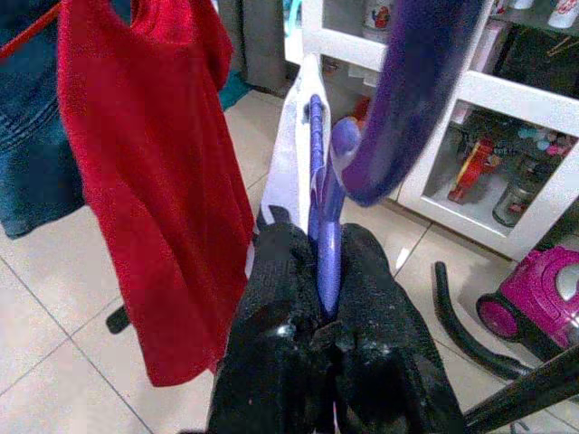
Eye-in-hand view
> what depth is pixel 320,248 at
Around 77 mm
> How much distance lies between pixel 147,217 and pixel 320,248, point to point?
Around 225 mm
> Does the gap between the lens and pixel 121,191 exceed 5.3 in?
Yes
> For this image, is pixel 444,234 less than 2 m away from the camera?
Yes
